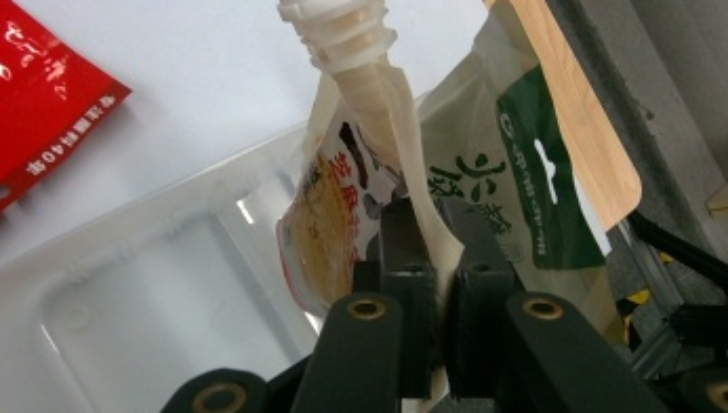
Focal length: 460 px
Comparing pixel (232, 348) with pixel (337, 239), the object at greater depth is pixel (232, 348).
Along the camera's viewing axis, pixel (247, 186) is 0.281 m out.
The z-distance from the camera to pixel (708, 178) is 1.330 m.
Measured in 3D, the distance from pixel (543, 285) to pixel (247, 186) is 0.179 m.
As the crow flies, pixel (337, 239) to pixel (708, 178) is 1.585 m.
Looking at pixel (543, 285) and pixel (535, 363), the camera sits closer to pixel (535, 363).
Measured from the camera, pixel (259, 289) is 0.273 m away.
